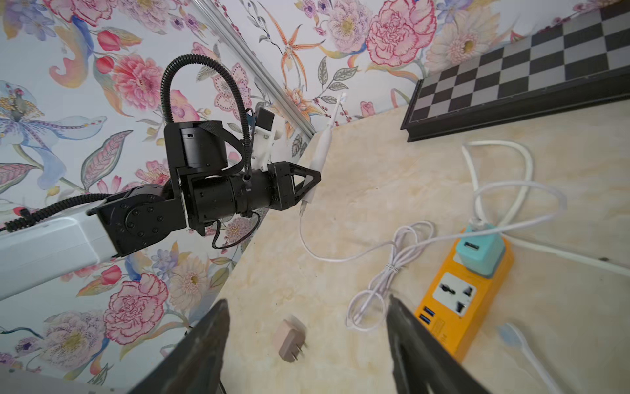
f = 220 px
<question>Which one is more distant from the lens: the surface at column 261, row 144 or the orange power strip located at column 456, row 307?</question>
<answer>the surface at column 261, row 144</answer>
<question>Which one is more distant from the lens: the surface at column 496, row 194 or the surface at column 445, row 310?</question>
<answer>the surface at column 496, row 194</answer>
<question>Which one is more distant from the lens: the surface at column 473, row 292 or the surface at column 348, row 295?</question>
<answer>the surface at column 348, row 295</answer>
